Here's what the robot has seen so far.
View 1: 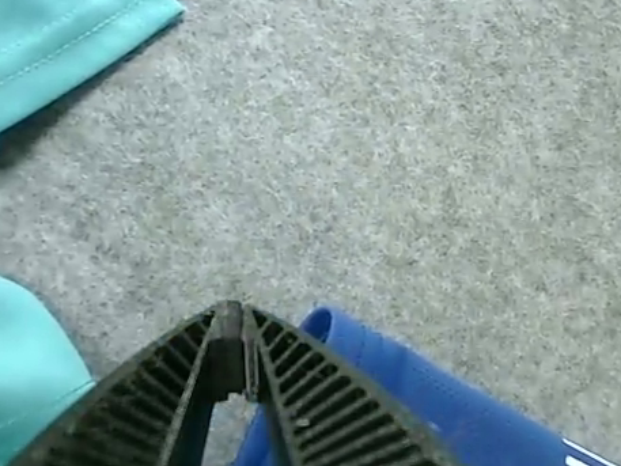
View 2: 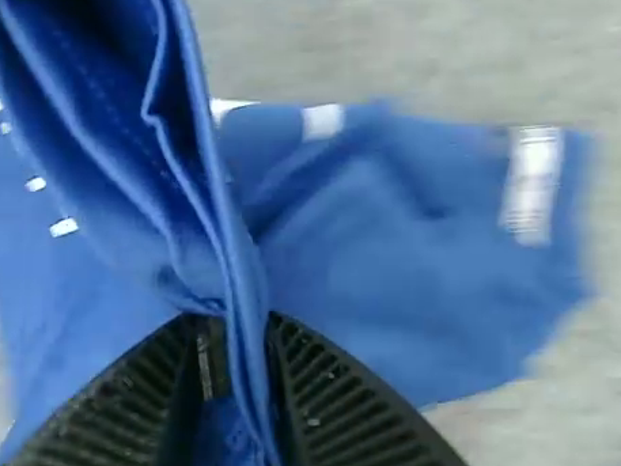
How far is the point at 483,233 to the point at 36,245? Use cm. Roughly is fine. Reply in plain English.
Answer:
As the crow flies, the point at 483,233 to the point at 36,245 is 15 cm.
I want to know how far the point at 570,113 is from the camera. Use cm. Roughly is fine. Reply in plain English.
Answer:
Seen from the camera, the point at 570,113 lies at a depth of 24 cm.
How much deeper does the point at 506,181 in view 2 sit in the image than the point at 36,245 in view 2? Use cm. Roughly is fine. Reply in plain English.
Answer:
The point at 506,181 in view 2 is farther from the camera than the point at 36,245 in view 2 by 4 cm.
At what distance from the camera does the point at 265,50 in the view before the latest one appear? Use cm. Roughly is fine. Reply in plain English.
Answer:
From the lens, the point at 265,50 in the view before the latest one is about 19 cm away.
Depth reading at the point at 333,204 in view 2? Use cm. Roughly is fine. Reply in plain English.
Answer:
Seen from the camera, the point at 333,204 in view 2 lies at a depth of 20 cm.
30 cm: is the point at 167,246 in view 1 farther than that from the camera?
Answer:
No.
